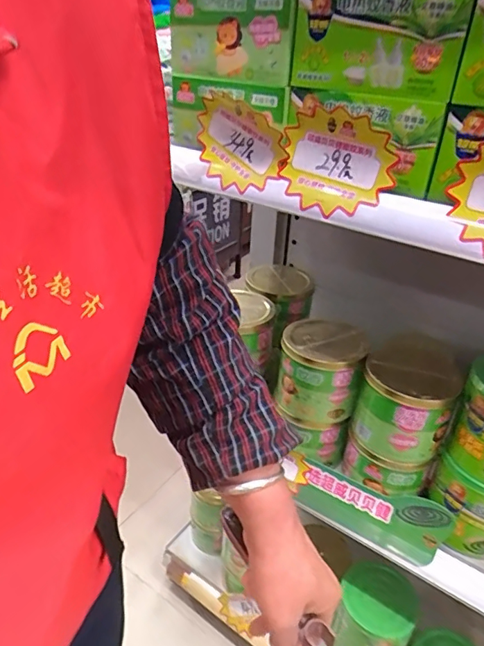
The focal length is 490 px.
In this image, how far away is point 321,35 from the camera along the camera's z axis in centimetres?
56.8

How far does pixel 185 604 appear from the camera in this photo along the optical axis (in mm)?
1183

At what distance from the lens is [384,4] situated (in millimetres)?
515

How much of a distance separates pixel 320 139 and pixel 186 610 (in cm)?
111.1

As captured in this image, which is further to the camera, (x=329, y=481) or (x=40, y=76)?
(x=329, y=481)

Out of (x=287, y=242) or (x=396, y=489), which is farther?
(x=287, y=242)

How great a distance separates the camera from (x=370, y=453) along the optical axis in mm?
743

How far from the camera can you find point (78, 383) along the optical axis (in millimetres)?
211

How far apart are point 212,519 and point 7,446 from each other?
3.166 ft

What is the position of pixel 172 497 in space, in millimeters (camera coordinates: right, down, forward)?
(-200, 502, 1391)

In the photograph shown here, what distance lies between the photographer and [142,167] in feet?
0.752

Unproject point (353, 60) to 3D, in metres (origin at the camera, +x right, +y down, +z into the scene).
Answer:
(0.122, -0.288, 0.546)

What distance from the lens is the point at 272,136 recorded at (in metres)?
0.620

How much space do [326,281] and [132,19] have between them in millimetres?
957

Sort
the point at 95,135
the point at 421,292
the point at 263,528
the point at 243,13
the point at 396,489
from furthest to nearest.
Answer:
the point at 421,292
the point at 396,489
the point at 243,13
the point at 263,528
the point at 95,135

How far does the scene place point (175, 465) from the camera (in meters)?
1.424

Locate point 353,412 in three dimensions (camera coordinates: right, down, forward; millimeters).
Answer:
(179, 144, 782)

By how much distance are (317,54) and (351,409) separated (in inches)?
20.19

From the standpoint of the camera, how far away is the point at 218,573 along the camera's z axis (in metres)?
1.099

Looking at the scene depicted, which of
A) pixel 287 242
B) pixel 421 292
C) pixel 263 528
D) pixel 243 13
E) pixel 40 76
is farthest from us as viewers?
pixel 287 242

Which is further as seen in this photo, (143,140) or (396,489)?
(396,489)

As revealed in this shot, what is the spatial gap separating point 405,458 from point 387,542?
0.152m

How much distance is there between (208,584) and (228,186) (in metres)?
0.885
